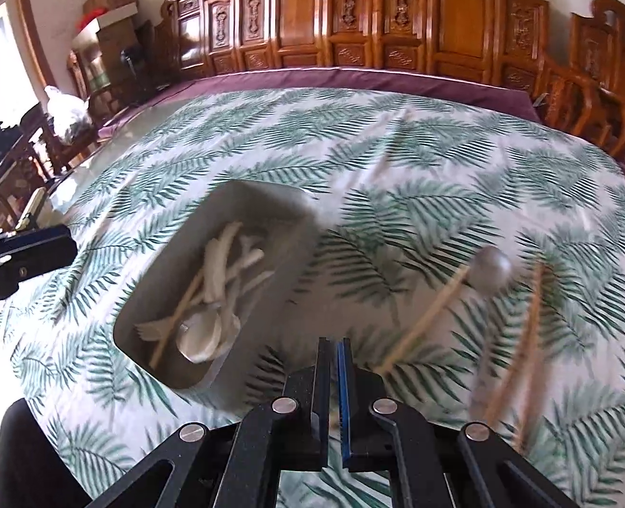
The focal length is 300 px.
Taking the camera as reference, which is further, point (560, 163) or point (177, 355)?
point (560, 163)

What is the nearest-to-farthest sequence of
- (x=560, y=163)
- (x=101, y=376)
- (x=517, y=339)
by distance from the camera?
(x=517, y=339)
(x=101, y=376)
(x=560, y=163)

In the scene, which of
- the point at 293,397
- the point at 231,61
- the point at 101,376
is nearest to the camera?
the point at 293,397

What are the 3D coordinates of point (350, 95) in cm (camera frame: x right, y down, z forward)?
(7.5, -33.8, 55.7)

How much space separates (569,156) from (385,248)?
44.2cm

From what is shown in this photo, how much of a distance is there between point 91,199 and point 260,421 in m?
0.636

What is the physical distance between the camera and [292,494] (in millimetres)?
159

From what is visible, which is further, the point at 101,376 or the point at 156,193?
the point at 156,193

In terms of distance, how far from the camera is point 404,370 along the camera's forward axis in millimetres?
209

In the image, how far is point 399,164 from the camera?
14.72 inches

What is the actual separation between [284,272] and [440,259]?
0.495 feet

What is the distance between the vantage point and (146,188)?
0.450m

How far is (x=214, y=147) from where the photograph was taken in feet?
1.604

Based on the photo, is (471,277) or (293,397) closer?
(293,397)

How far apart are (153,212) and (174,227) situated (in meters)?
0.069

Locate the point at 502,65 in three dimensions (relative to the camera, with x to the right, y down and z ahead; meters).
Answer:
(0.709, -0.751, 0.789)

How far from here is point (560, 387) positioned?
0.543 ft

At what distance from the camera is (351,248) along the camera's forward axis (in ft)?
0.963

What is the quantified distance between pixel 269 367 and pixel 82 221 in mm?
487

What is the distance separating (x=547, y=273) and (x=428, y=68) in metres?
1.073

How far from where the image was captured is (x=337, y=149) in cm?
41.6

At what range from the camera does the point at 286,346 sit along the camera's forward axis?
0.238 m

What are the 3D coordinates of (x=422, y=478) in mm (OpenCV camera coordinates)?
(24, 50, 48)
